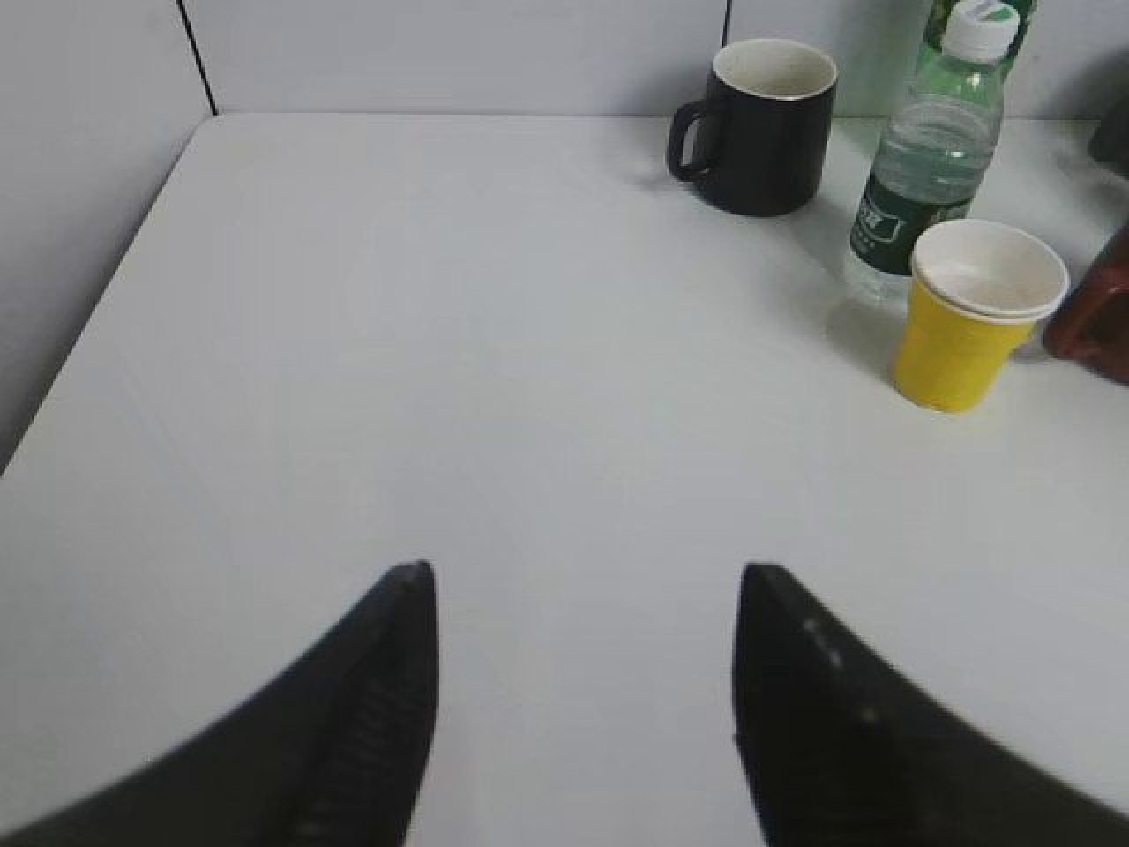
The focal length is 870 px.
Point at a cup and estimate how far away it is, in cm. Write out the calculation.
Location: (974, 313)
Edge pixels: (911, 268), (1014, 351)
Apparent size = √((1014 - 911)² + (351 - 268)²) = 132 px
Physical size ≈ 6.5 cm
Depth = focal length · physical size / apparent size = 870 · 6.5 / 132 = 42.8 cm
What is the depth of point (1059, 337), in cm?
47.1
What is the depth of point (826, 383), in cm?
48.0
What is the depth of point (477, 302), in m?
0.521
